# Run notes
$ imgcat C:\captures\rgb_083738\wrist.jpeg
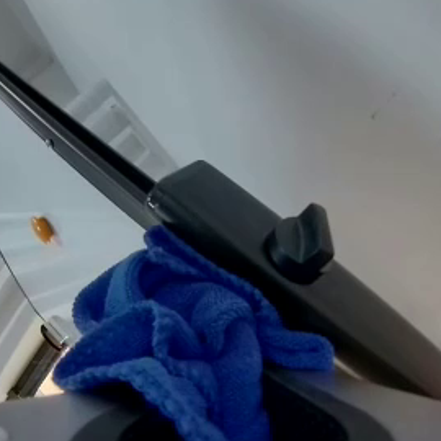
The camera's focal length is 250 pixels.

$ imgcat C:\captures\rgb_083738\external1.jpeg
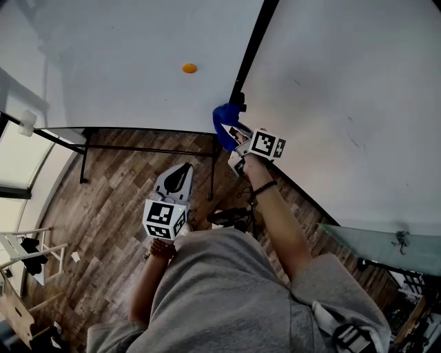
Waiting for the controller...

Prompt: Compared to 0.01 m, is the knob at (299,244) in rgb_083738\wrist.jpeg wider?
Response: Yes

